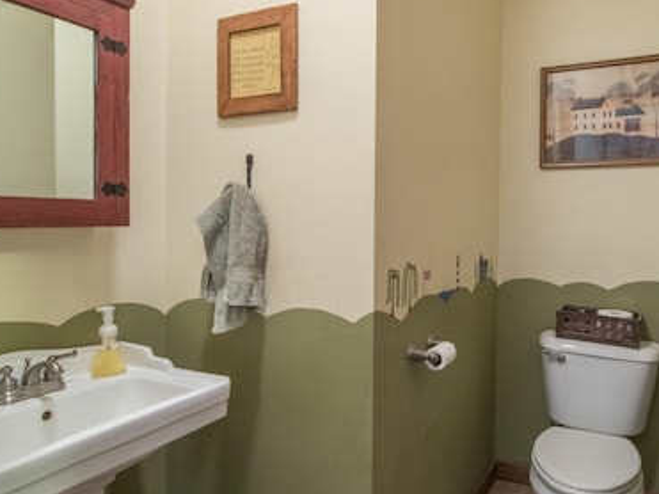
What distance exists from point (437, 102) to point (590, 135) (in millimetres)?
837

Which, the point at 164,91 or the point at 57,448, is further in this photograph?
the point at 164,91

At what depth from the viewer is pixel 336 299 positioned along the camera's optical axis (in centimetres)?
132

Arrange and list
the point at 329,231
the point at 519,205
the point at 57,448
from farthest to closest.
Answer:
the point at 519,205 > the point at 329,231 > the point at 57,448

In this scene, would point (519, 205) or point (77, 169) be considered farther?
point (519, 205)

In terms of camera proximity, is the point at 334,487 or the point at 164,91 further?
the point at 164,91

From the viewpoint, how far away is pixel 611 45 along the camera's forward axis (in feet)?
6.27

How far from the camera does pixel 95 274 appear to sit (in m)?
1.51

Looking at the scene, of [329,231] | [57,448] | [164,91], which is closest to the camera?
[57,448]

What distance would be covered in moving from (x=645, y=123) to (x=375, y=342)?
1483mm

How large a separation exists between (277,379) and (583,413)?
1.22 meters

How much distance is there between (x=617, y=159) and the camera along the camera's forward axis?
75.0 inches

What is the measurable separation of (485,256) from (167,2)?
1.46 m

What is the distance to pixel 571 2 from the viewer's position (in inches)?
78.4

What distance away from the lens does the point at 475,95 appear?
1.88 meters

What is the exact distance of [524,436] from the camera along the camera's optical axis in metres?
2.17

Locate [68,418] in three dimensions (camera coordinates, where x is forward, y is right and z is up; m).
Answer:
(1.30, -0.61, -0.41)

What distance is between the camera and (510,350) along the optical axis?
2190 mm

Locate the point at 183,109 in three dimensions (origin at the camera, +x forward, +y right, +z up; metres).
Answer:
(1.61, -0.43, 0.42)

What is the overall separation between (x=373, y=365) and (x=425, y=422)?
444 millimetres

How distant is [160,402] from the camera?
126cm

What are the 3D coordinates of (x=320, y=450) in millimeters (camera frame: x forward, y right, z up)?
(1360, -15, -552)

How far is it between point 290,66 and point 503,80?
122 centimetres
